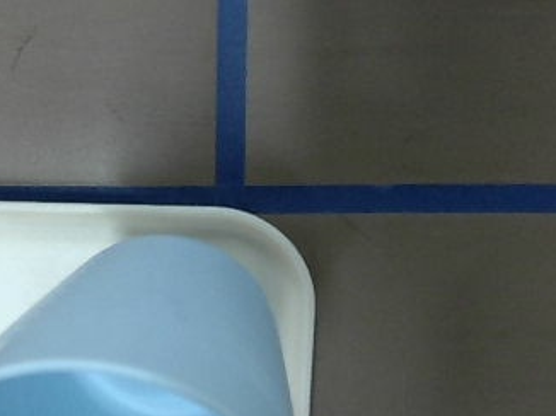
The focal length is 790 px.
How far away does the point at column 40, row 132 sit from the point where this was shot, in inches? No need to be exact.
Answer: Estimated at 10 in.
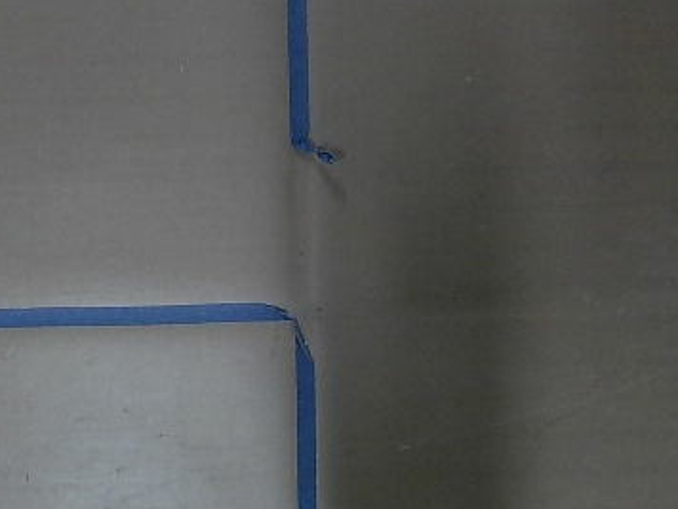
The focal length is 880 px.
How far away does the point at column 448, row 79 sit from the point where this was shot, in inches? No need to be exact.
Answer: Estimated at 18 in.
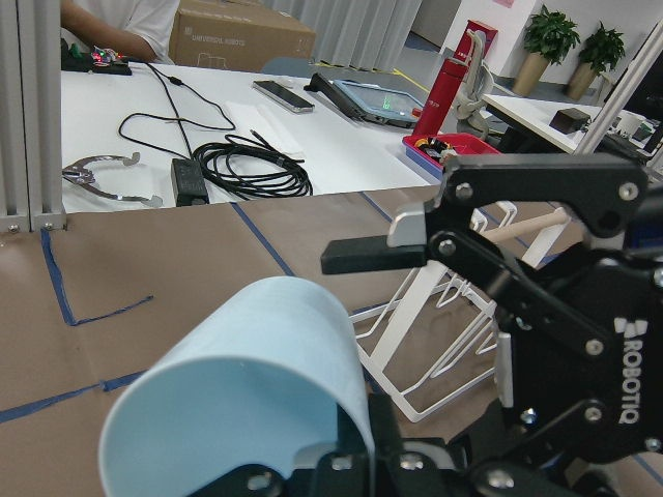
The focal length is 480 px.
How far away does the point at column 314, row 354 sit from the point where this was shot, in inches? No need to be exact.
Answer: Estimated at 5 in.
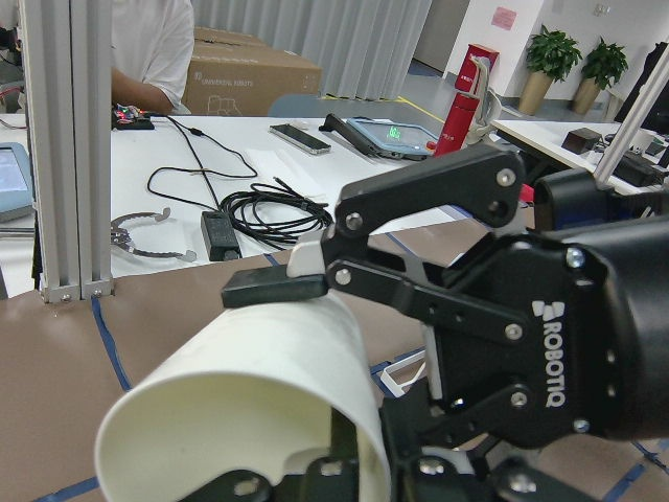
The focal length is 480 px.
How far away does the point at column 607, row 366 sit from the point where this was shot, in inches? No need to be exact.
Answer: Estimated at 6 in.
